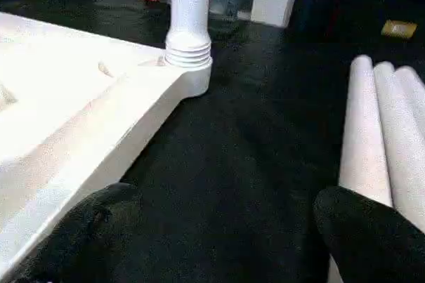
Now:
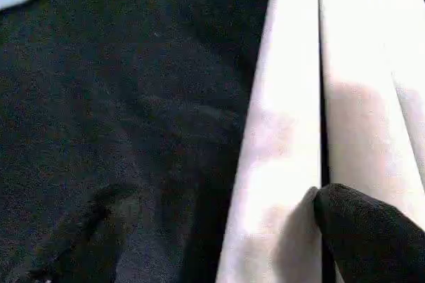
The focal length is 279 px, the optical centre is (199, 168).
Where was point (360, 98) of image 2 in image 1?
[408, 156]
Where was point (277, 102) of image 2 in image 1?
[361, 150]
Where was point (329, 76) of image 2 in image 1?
[389, 145]
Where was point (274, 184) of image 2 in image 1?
[364, 183]
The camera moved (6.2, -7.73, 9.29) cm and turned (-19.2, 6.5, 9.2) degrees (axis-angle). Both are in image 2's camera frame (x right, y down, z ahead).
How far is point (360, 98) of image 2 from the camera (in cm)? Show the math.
Match in image 1: (408, 156)
Lens distortion: too large to triangulate
Estimated depth ≈ 12.6 cm
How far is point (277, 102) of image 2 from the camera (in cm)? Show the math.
Match in image 1: (361, 150)
Lens distortion: small
With the camera's turn undone = (361, 150) rotated by (19.2, -6.5, -9.2) degrees = (321, 29)
Shift in y = 29 − 102 = -73 px
Pixels from centre = 29 − 168 = -139 px
Depth = (focal length × move down − pixels from centre × move ahead) / shift = (279 × (-7.73) − (-139) × 9.29) / (-73) = (-2156.67 − (-1291.31)) / (-73) = -865.36 / (-73) = 11.9 cm
